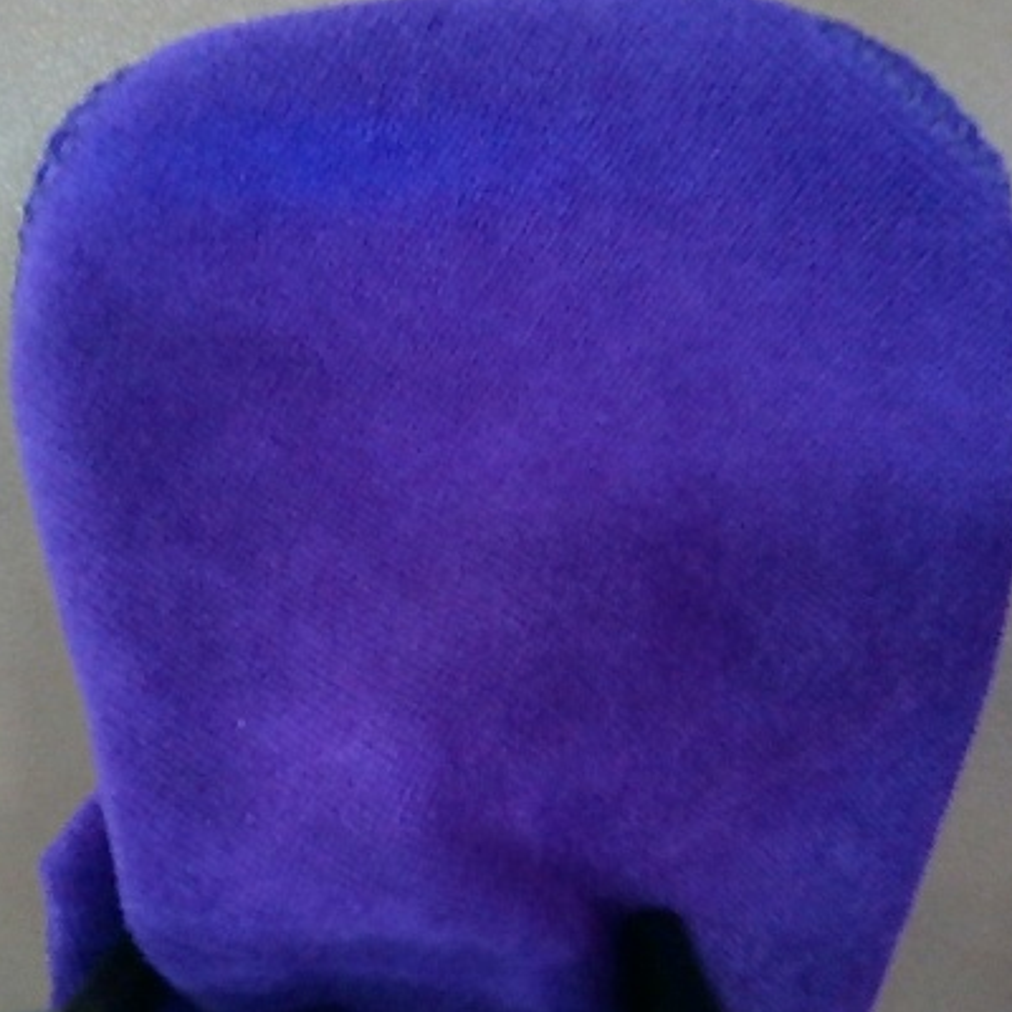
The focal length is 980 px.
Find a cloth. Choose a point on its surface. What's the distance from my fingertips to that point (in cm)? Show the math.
Where the fingertips would meet: at (420, 949), depth ≈ 16.4 cm
Cloth: at (524, 368), depth ≈ 12.4 cm
Ahead = object depth − fingertip depth = 12.4 − 16.4 = -4.0 cm
Right of the fingertips ≈ 1.6 cm
Down from the fingertips ≈ -8.8 cm
Distance = √(ahead² + right² + down²) = √((-4.0)² + 1.6² + (-8.8)²) = 9.8 cm
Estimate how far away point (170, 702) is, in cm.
12.0
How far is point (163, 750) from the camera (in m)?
0.12
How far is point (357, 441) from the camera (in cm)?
12.3
